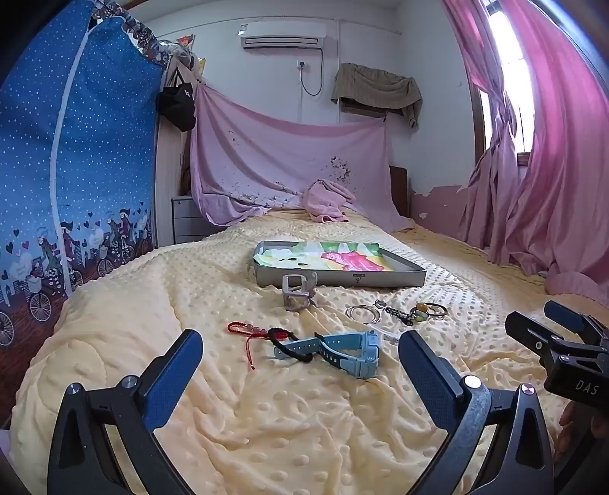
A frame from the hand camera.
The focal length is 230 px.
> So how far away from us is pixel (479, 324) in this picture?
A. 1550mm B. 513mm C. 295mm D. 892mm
C
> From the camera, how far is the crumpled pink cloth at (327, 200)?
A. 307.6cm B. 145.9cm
B
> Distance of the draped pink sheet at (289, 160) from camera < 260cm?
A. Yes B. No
A
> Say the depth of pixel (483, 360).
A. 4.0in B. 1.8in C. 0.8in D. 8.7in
D
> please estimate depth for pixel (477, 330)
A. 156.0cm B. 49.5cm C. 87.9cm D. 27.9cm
D
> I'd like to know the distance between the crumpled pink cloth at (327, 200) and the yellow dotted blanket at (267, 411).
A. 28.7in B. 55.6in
B
